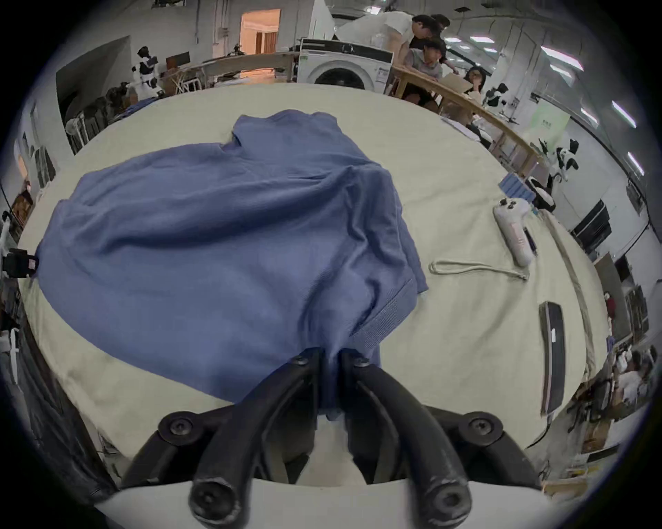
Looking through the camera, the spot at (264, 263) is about 12.9 cm away.
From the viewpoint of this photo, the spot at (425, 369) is 11.8 cm away.
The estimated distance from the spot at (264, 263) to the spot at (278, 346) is 5.6 cm.
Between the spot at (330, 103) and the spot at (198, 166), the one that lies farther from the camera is the spot at (330, 103).
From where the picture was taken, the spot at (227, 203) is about 13.6 cm away.
